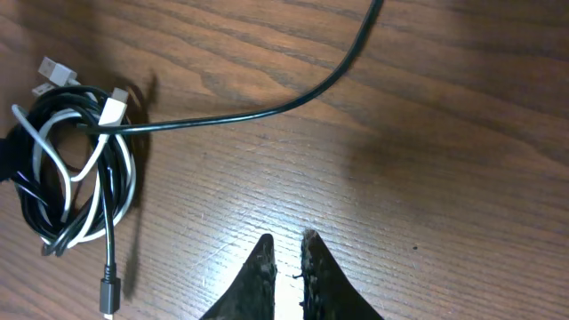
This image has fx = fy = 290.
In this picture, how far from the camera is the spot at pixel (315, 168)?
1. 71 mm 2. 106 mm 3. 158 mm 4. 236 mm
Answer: 3
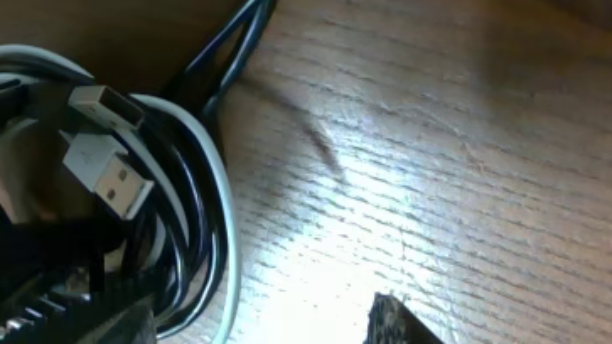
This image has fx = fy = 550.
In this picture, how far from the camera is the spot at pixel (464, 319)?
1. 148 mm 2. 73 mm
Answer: 1
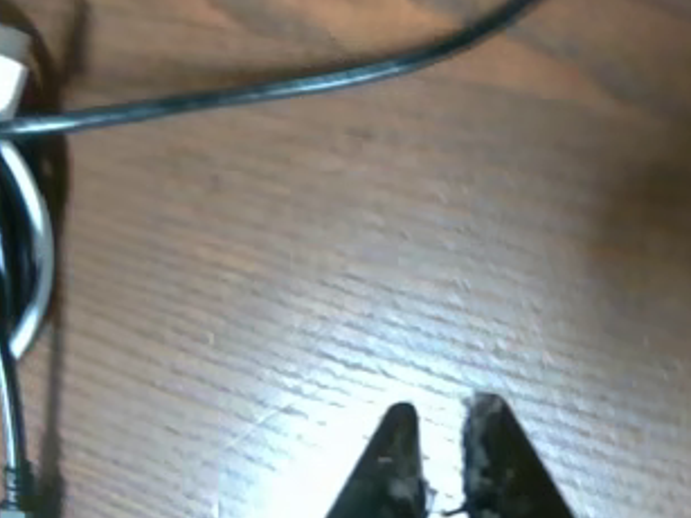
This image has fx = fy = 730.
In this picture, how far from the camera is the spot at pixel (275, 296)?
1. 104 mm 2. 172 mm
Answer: 2
